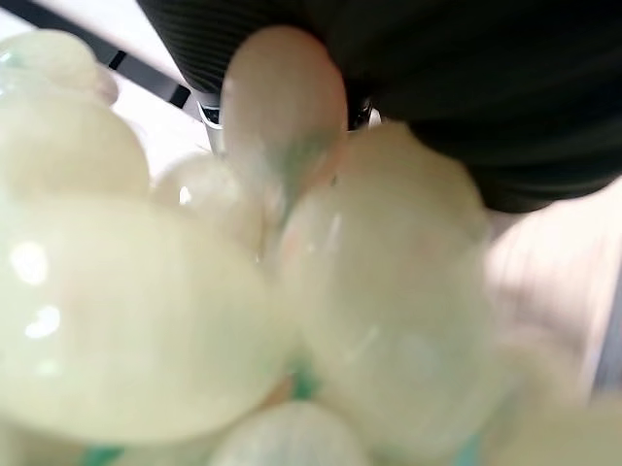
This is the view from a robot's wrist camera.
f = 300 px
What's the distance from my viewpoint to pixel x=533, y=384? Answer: about 7.1 centimetres
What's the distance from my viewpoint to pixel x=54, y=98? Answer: about 7.6 centimetres
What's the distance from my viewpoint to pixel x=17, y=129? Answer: about 7.0 centimetres
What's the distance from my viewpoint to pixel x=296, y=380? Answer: about 6.7 centimetres
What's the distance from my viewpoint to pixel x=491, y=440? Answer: about 6.7 centimetres
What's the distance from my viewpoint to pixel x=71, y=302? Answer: about 6.2 centimetres
